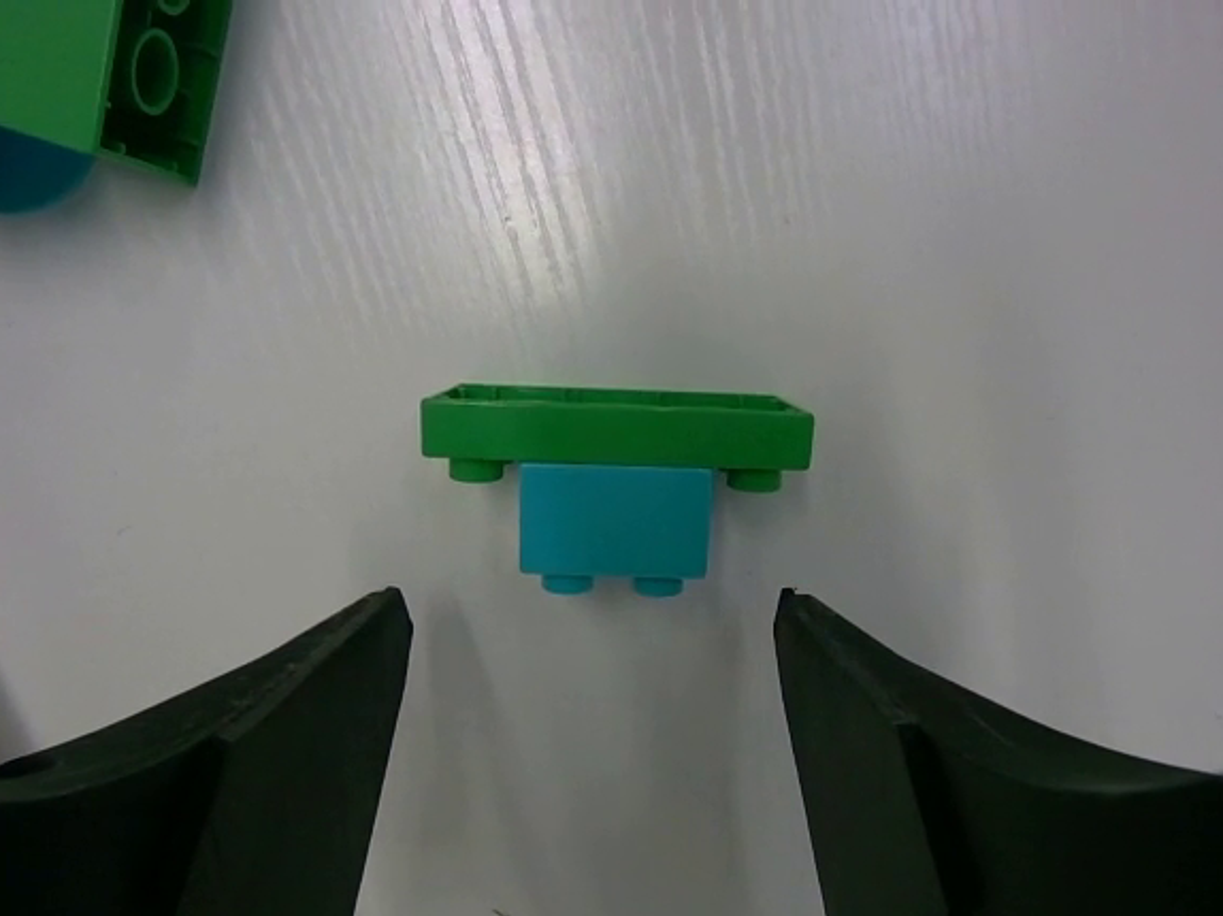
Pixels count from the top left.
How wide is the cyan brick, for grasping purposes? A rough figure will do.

approx. 19 mm

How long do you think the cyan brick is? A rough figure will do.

approx. 32 mm

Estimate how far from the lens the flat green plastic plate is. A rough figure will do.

approx. 136 mm

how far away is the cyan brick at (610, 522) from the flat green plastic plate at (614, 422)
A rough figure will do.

approx. 17 mm

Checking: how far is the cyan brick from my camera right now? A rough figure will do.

approx. 139 mm

